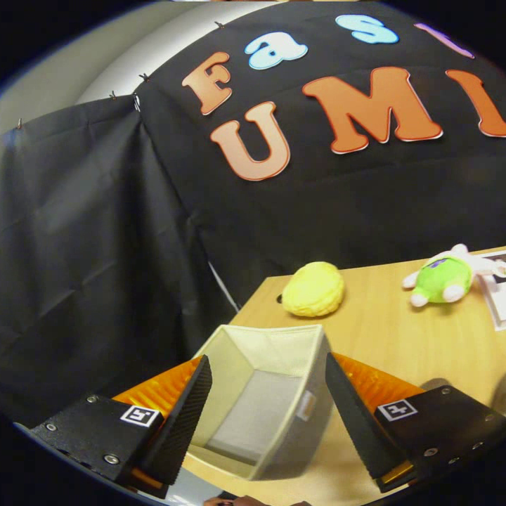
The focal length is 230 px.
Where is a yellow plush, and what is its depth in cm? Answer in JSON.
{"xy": [312, 288], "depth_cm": 52.9}
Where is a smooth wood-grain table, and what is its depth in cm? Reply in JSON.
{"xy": [429, 344], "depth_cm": 33.0}
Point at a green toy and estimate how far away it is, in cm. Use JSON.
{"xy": [443, 280], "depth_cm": 35.0}
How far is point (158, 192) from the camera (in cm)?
87.4
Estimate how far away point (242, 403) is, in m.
0.365
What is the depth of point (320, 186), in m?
0.709
